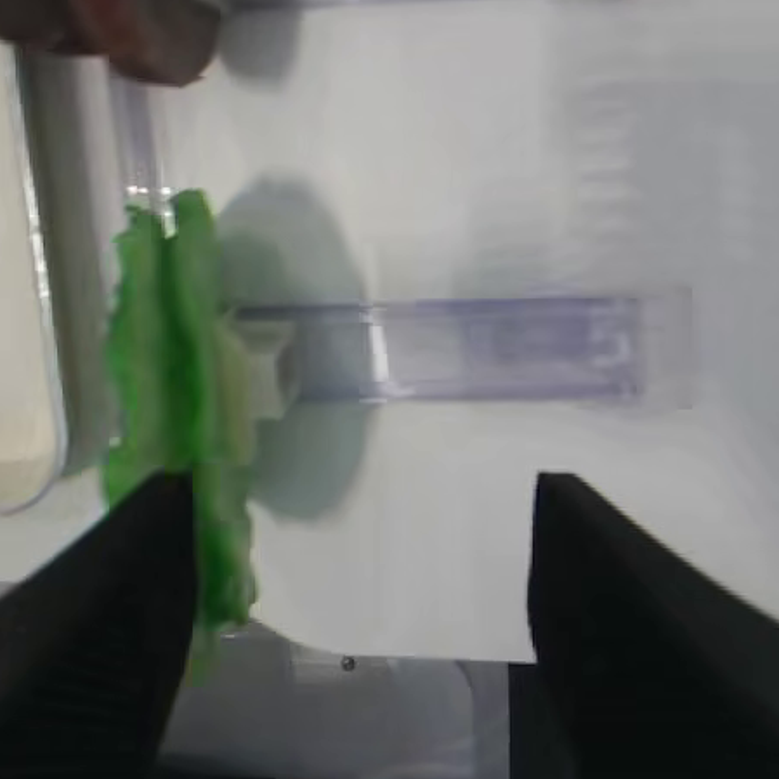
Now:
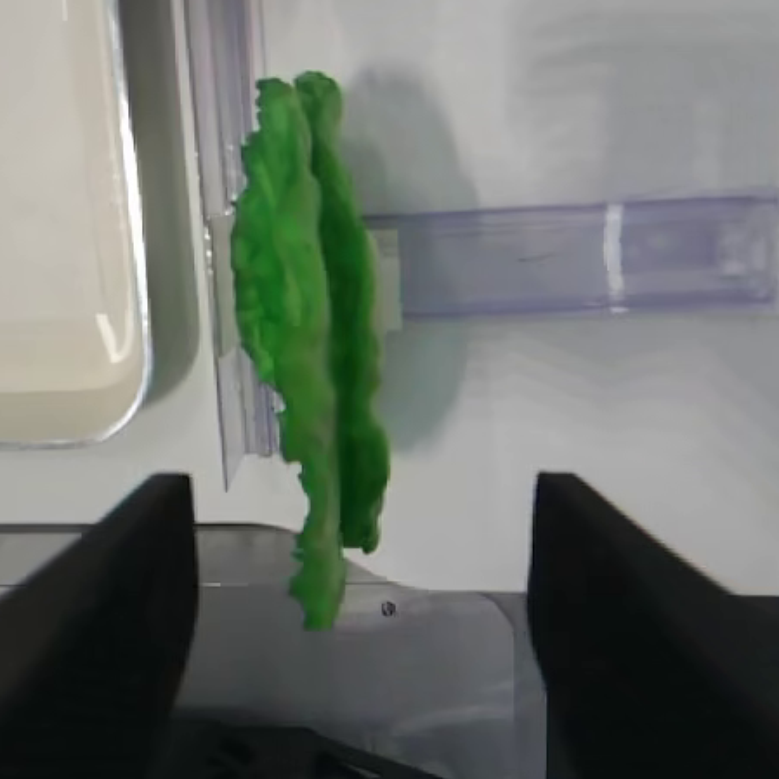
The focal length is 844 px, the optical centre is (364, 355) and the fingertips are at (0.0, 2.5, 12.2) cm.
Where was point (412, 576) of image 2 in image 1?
[319, 639]
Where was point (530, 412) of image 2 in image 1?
[419, 488]
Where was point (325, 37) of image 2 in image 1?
[221, 151]
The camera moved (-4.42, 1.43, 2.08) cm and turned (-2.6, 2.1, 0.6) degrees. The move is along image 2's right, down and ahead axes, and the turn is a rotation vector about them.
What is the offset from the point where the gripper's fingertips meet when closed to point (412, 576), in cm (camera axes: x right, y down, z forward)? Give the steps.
Match in image 1: (319, 639)
Lens distortion: small
Without the rotation = (319, 639) rotated by (2.6, -2.1, -0.6) degrees = (291, 598)
Disparity in x = 291 - 412 = -121 px
Pixels from centre = 291 - 364 = -73 px
Depth = (focal length × move right - pixels from centre × move ahead) / disparity = (844 × (-4.42) - (-73) × 2.08) / (-121) = (-3730.48 - (-151.84)) / (-121) = -3578.64 / (-121) = 29.6 cm
Right of the camera = (x - centre x) × depth / focal length = (412 - 364) × 29.6 / 844 = 1.7 cm
Down from the camera = (y - centre y) × depth / focal length = (576 - 355) × 29.6 / 844 = 7.8 cm
From the fingertips = (right, down, depth) - fingertips = (1.7, 7.8, 29.6) - (0.0, 2.5, 12.2) = (1.7, 5.3, 17.4) cm
Between the fingers? no
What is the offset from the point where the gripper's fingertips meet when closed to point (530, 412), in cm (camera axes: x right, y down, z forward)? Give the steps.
Match in image 1: (419, 488)
Lens distortion: small
Without the rotation = (419, 488) rotated by (2.6, -2.1, -0.6) degrees = (389, 448)
Disparity in x = 389 - 530 = -141 px
Pixels from centre = 389 - 364 = 25 px
Depth = (focal length × move right - pixels from centre × move ahead) / disparity = (844 × (-4.42) - 25 × 2.08) / (-141) = (-3730.48 - 52) / (-141) = -3782.48 / (-141) = 26.8 cm
Right of the camera = (x - centre x) × depth / focal length = (530 - 364) × 26.8 / 844 = 5.3 cm
Down from the camera = (y - centre y) × depth / focal length = (412 - 355) × 26.8 / 844 = 1.8 cm
From the fingertips = (right, down, depth) - fingertips = (5.3, 1.8, 26.8) - (0.0, 2.5, 12.2) = (5.3, -0.7, 14.6) cm
Between the fingers? no
